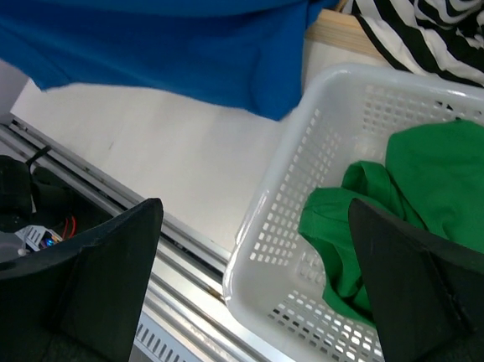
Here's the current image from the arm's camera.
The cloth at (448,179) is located 0.210 metres from the end effector's fingertips.
